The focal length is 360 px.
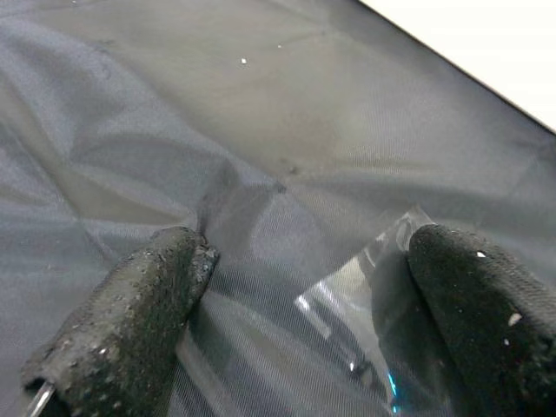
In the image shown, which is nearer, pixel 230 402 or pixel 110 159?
pixel 230 402

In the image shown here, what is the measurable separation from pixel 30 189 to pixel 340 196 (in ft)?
0.329

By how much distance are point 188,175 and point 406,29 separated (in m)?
0.179

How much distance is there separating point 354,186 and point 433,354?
5.6 centimetres

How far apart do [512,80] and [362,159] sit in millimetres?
105

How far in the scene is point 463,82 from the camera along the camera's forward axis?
18.3cm

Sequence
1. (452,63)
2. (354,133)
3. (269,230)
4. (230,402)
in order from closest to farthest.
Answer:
(230,402) → (269,230) → (354,133) → (452,63)

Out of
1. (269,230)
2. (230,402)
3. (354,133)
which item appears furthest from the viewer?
(354,133)

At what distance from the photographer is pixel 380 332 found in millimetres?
92

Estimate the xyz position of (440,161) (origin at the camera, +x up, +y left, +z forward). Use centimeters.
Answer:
(1.9, -6.3, 13.9)

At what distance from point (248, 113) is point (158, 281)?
0.089 metres

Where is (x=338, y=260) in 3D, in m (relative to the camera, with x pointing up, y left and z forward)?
(-0.015, -0.017, 0.103)

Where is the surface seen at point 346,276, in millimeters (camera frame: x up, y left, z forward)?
(-19, -19, 100)

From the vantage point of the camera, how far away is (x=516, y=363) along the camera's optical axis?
6.0 cm

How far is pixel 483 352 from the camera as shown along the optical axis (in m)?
0.069

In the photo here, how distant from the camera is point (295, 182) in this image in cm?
11.7

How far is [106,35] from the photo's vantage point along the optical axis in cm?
16.9

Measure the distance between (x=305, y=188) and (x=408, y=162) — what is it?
4.4 centimetres

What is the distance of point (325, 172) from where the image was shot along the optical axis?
12.5 centimetres

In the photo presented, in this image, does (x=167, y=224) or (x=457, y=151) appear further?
(x=457, y=151)

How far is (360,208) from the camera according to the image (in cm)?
11.5

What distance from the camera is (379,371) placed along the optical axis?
0.283 feet

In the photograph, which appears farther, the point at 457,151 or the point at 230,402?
the point at 457,151
